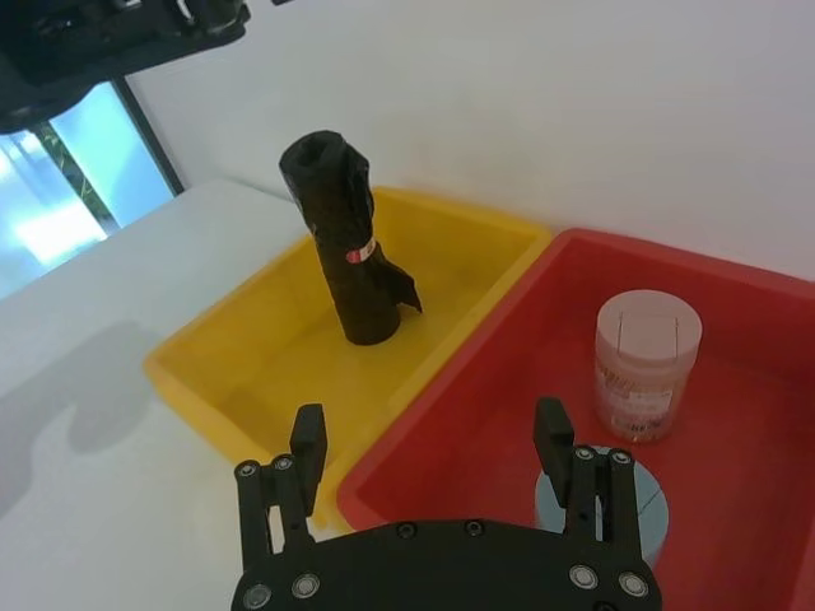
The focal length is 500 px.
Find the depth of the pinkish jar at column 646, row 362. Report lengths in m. 0.242
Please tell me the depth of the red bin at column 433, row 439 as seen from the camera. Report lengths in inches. 10.8
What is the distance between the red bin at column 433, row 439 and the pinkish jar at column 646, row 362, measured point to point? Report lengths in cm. 11.5
